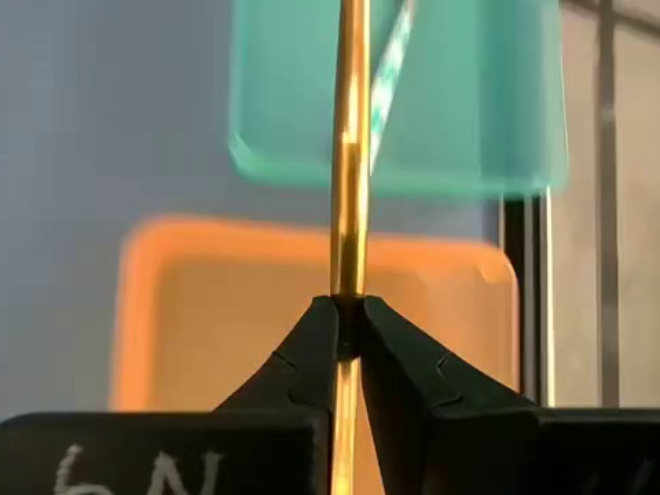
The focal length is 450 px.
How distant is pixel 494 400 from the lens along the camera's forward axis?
2.44 inches

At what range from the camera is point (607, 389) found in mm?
1384

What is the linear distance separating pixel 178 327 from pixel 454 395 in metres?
0.20

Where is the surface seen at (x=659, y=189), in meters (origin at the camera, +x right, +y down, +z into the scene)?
(1.121, -0.199, 1.545)

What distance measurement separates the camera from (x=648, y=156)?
1.55m

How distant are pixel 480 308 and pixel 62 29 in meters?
0.30

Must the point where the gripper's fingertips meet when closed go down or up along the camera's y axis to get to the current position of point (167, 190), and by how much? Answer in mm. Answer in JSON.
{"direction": "up", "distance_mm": 50}

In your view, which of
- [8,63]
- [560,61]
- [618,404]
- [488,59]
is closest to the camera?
[8,63]

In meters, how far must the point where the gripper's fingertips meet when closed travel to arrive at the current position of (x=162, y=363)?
0.16

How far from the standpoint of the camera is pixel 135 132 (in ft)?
0.79

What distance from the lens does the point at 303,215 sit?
268mm

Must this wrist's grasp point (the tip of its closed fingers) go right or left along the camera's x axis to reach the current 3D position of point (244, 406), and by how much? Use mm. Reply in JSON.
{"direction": "left", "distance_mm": 18}

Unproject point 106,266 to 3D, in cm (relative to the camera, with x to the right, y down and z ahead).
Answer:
(-11.8, 1.0, 23.0)

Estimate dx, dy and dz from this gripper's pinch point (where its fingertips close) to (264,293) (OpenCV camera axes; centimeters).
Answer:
(-4.4, 0.8, 14.5)

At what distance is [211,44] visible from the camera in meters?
0.26

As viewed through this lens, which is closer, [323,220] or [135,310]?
[135,310]

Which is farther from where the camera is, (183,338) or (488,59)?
(488,59)

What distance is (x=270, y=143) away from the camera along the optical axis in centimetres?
26.5

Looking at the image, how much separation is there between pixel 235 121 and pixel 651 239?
1.68 m

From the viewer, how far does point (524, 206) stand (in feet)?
1.02

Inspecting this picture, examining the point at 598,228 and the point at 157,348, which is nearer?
the point at 157,348

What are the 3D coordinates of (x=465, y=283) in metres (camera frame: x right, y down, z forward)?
(0.088, 0.024, 0.294)

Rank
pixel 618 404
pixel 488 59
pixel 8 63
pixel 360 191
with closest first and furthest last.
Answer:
pixel 360 191
pixel 8 63
pixel 488 59
pixel 618 404

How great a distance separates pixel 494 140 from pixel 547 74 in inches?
2.00

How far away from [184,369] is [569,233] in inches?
55.92

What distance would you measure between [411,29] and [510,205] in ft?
0.46

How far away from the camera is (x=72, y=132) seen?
0.757 feet
